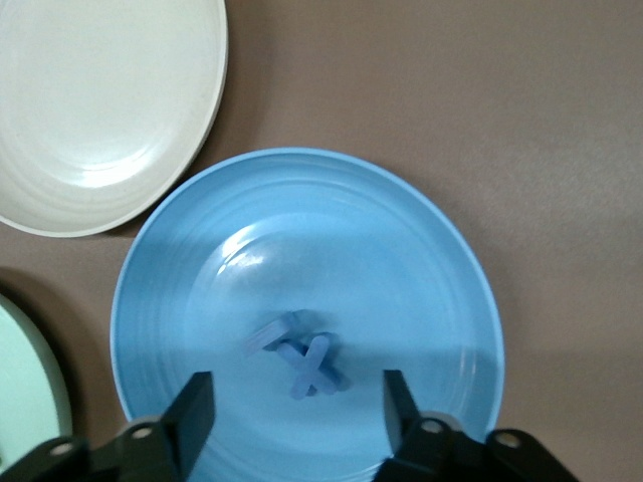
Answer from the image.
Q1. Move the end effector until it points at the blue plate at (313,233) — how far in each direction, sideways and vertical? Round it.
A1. Translate 0.01m to the right and 0.06m up.

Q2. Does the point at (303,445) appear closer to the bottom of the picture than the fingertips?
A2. Yes.

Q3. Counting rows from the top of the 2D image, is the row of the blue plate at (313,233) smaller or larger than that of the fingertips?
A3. The row number is smaller for the blue plate at (313,233).

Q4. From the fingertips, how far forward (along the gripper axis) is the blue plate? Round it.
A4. About 0.05m along the axis.

